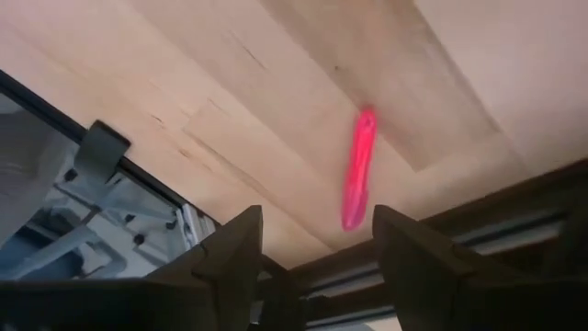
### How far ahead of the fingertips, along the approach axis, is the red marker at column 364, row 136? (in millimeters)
In the gripper's forward direction, the gap from the tips to the red marker at column 364, row 136 measures 56 mm.

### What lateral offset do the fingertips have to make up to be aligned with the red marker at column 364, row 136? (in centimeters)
To line the gripper up with the red marker at column 364, row 136, it needs to move 2.7 cm right.

